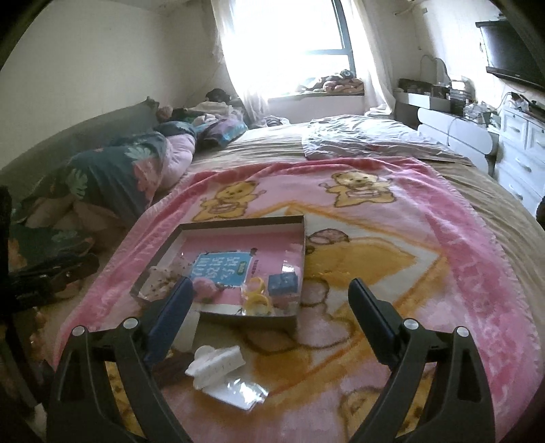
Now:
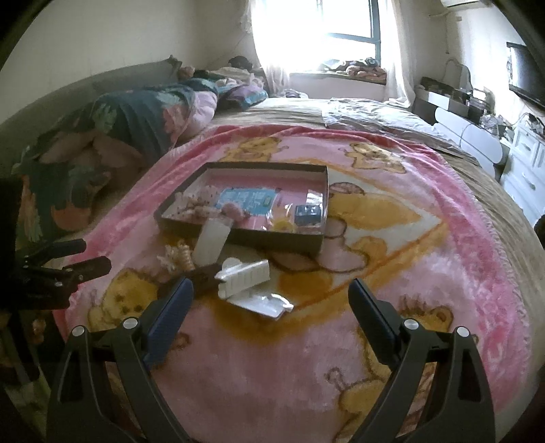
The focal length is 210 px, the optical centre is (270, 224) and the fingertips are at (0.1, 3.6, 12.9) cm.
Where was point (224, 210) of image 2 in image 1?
[195, 288]
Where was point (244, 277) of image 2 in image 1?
[215, 369]
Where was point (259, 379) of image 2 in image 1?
out of view
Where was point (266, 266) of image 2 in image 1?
[238, 354]
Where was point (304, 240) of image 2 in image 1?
[278, 321]
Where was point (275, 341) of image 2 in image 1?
[252, 425]
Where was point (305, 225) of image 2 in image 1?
[281, 295]
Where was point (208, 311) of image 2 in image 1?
[187, 395]
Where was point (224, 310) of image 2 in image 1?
[202, 397]
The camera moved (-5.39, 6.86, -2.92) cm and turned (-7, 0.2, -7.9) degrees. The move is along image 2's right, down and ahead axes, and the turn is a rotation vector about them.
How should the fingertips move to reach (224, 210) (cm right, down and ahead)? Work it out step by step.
Match in image 1: (195, 288)
Lens distortion: too large to triangulate
Estimated depth ≈ 34.4 cm
Right of the camera = (x − centre x) × depth ÷ focal length = (224 − 270) × 34.4 ÷ 210 = -7.5 cm
Down from the camera = (y − centre y) × depth ÷ focal length = (210 − 224) × 34.4 ÷ 210 = -2.3 cm
Offset = (right, down, depth) − fingertips = (-7.5, -2.3, 34.4) − (0.1, 3.6, 12.9) = (-7.6, -5.9, 21.5) cm
Would the fingertips close on that exact spot? no
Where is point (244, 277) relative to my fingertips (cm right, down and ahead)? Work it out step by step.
Match in image 1: (215, 369)
Lens distortion: too large to triangulate
Estimated depth ≈ 24.0 cm
Right of the camera ≈ -3.0 cm
Down from the camera ≈ 6.3 cm
Offset = (right, down, depth) − fingertips = (-3.0, 6.3, 24.0) − (0.1, 3.6, 12.9) = (-3.1, 2.7, 11.1) cm
Would the fingertips close on that exact spot? no
